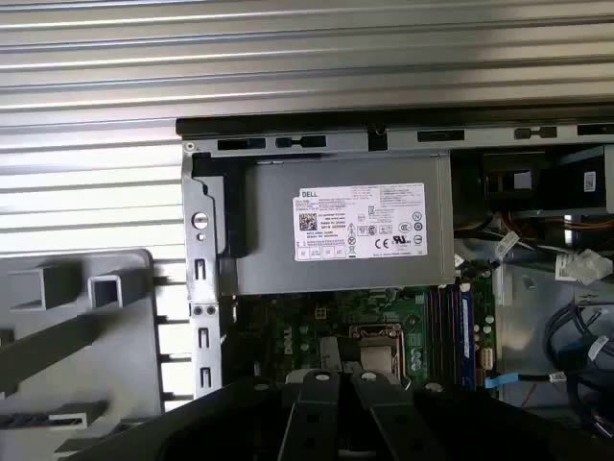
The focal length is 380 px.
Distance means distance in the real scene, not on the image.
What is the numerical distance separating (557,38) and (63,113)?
0.49m

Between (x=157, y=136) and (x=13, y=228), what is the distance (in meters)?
0.17

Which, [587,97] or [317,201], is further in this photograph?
[587,97]

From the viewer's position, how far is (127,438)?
0.08 metres

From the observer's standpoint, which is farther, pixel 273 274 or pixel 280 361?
pixel 280 361

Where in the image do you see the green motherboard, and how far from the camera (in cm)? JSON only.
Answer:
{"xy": [289, 334], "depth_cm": 36.7}

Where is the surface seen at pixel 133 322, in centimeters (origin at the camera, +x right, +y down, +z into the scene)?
(-17.3, 8.7, 37.6)

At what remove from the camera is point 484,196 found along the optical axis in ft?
0.74

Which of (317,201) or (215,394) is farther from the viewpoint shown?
(317,201)

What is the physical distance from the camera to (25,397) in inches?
14.77

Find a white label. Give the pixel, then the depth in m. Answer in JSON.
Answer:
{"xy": [336, 231], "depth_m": 0.223}

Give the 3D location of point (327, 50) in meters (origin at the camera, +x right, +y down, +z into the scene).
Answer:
(0.020, -0.181, 0.371)

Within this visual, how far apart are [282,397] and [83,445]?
0.37 meters

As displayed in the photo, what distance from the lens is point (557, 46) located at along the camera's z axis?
368mm

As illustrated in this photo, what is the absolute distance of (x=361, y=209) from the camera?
223 millimetres

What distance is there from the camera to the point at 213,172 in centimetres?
21.1

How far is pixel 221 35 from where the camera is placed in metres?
0.37

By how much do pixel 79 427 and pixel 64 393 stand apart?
4.2 centimetres

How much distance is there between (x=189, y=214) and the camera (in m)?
0.21
